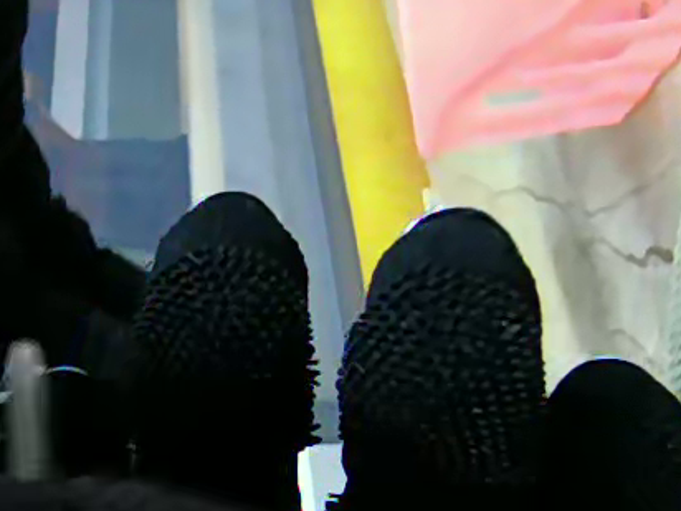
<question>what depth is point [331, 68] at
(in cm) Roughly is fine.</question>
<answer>approximately 75 cm</answer>
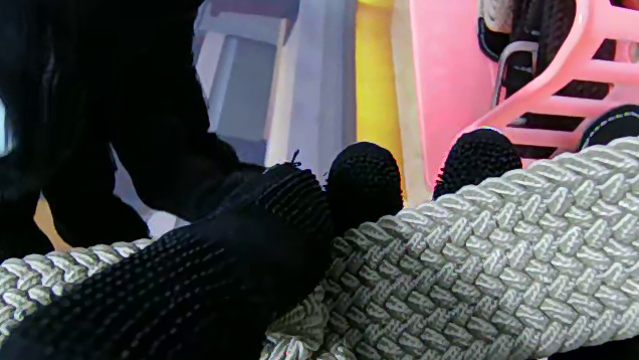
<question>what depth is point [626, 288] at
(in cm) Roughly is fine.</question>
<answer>approximately 9 cm</answer>
